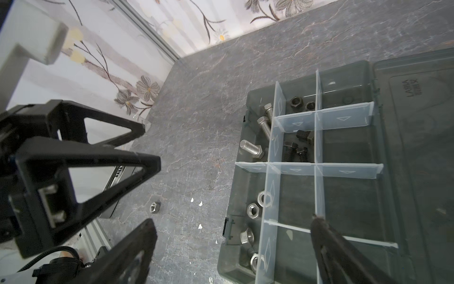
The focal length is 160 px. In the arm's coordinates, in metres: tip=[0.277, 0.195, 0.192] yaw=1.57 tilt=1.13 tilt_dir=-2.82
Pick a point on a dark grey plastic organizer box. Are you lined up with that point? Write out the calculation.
Dark grey plastic organizer box: at (342, 187)
Going straight down, the gripper lands at: (303, 240)
Error right in the picture ≈ 0.066 m
Error up in the picture ≈ 0.056 m
Picture right, in the arm's axes = (cos(yaw), sin(yaw)) = (cos(1.57), sin(1.57)) = (0.001, 1.000)
Picture up, in the arm's axes = (-sin(yaw), cos(yaw)) = (-1.000, 0.001)
Move = error right × picture right + error up × picture up = 0.066 × (0.001, 1.000) + 0.056 × (-1.000, 0.001) = (-0.056, 0.066) m
Goal = tip + move = (0.277, 0.195) + (-0.056, 0.066) = (0.221, 0.261) m
Length of the move = √((-0.056)² + 0.066²) = 0.087 m
Lined up (within 0.02 m)? 0.087 ≥ 0.02, so no
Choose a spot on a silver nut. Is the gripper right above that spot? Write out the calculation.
Silver nut: at (254, 211)
Going straight down, the gripper lands at: (303, 240)
Error right in the picture ≈ -0.071 m
Error up in the picture ≈ 0.040 m
Picture right, in the arm's axes = (cos(yaw), sin(yaw)) = (cos(1.57), sin(1.57)) = (0.001, 1.000)
Picture up, in the arm's axes = (-sin(yaw), cos(yaw)) = (-1.000, 0.001)
Move = error right × picture right + error up × picture up = -0.071 × (0.001, 1.000) + 0.040 × (-1.000, 0.001) = (-0.040, -0.071) m
Goal = tip + move = (0.277, 0.195) + (-0.040, -0.071) = (0.237, 0.124) m
Length of the move = √((-0.040)² + (-0.071)²) = 0.081 m
Lined up (within 0.02 m)? 0.081 ≥ 0.02, so no
